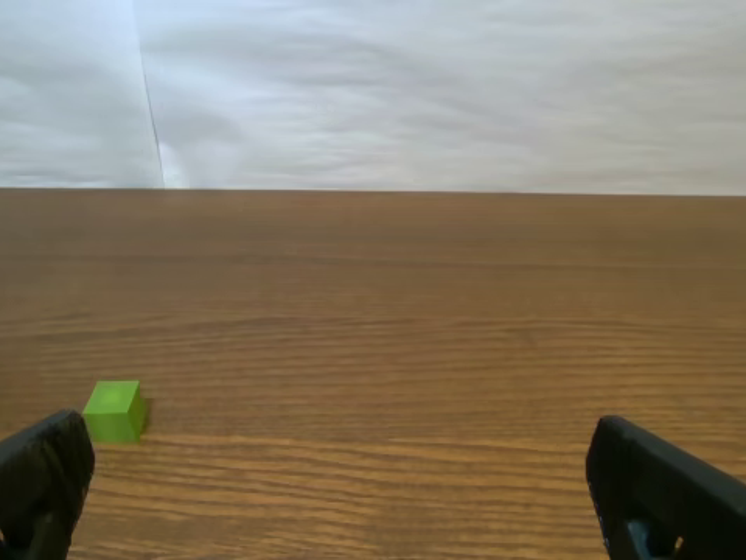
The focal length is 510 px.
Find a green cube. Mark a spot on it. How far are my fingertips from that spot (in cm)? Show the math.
Where the fingertips would meet: at (341, 436), depth ≈ 9.8 cm
Green cube: at (115, 405), depth ≈ 29.6 cm
Ahead = object depth - fingertip depth = 29.6 - 9.8 = 19.8 cm
Right of the fingertips ≈ -13.1 cm
Down from the fingertips ≈ 4.1 cm
Straight-line distance = √(ahead² + right² + down²) = √(19.8² + (-13.1)² + 4.1²) = 24.1 cm
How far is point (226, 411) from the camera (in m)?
0.33
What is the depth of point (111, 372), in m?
0.36
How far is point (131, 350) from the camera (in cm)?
37.5
